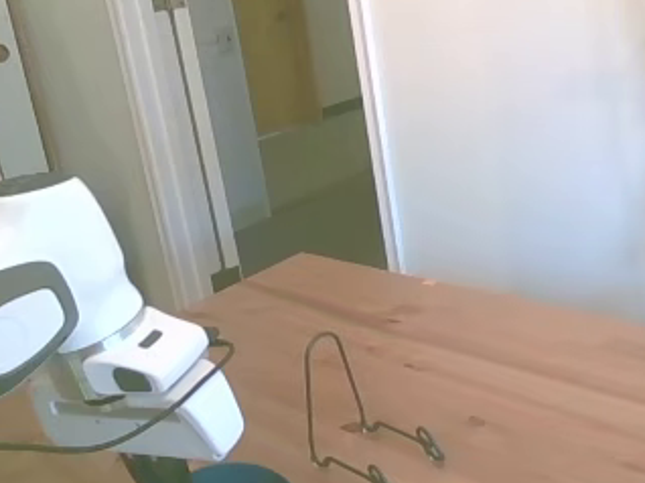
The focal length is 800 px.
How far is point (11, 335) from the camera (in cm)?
54.3
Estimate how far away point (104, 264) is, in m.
0.62
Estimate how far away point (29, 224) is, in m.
0.58
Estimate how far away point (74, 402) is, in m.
0.69
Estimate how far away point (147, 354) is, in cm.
62.3
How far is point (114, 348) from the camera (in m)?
0.63
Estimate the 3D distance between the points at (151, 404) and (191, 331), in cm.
6.8
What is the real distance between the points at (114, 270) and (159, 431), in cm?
14.0
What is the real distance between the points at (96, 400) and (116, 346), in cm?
5.9
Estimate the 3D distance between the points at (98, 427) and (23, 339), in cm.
17.1
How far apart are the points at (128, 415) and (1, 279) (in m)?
0.18
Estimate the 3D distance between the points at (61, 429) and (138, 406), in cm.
10.5
